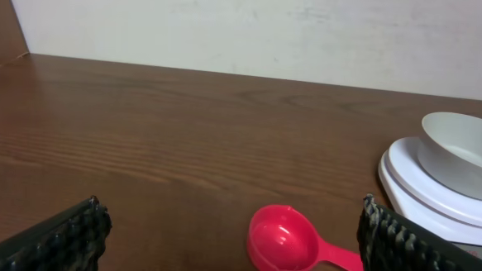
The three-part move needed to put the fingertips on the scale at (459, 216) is 8.7 inches right, 5.0 inches down and 4.9 inches forward.
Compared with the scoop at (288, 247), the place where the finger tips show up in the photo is higher.
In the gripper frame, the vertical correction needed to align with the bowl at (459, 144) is 3.7 inches down.
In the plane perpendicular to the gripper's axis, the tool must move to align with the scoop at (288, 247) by 1.9 inches right and 5.6 inches down.
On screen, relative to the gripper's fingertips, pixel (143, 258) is lower.
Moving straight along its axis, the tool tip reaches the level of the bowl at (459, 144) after 8.3 inches.
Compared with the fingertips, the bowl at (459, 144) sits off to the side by 10.8 inches right.
